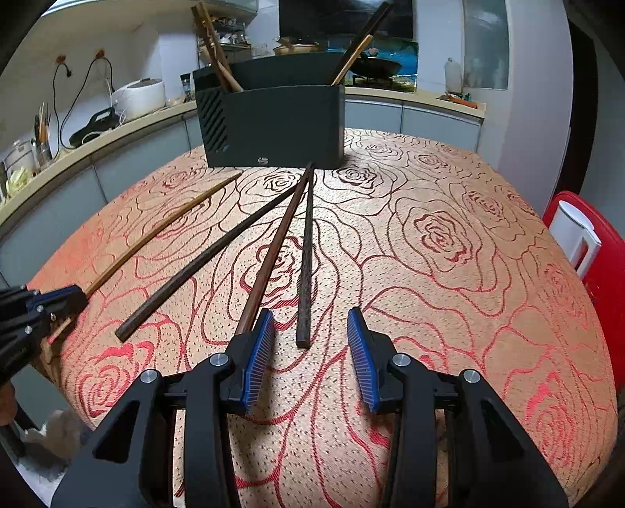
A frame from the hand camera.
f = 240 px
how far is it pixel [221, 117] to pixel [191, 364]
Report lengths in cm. 31.4 centimeters
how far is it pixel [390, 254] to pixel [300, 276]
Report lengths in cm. 6.9 centimeters
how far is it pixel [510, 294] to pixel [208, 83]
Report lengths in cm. 41.8 centimeters
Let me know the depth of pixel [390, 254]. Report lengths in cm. 17.2 centimeters
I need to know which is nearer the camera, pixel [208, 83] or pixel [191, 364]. Pixel [191, 364]
